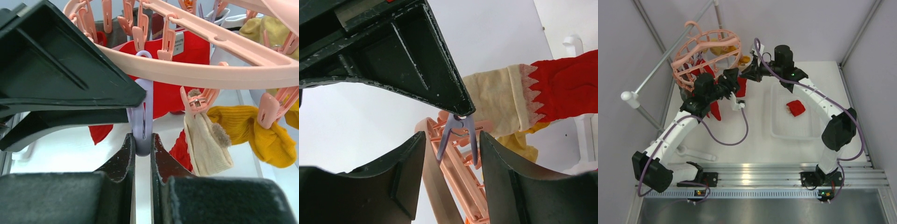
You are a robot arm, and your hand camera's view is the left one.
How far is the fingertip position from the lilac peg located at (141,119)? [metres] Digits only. 0.021
